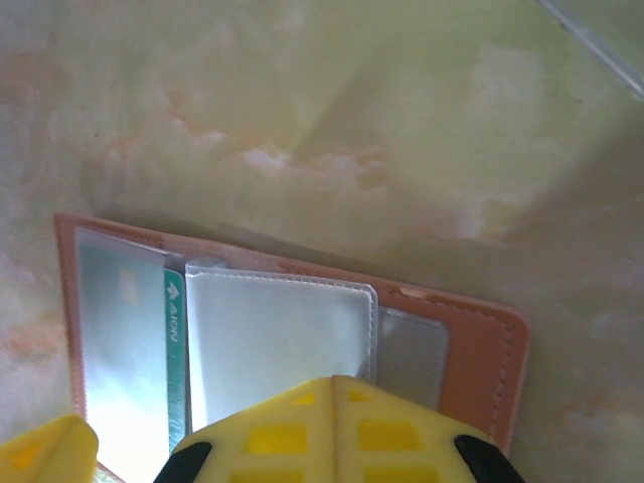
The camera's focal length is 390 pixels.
The camera's distance to the holder @ (483,342) comes out to 8.1 centimetres.
Measured from the camera, the spot at (371,168) is 8.9 centimetres away.
The camera's distance to the spot at (358,255) comes out to 9.4 centimetres.
The range from the camera to the spot at (294,45) is 9.5 centimetres.
The scene depth at the spot at (614,339) is 7.0 centimetres.
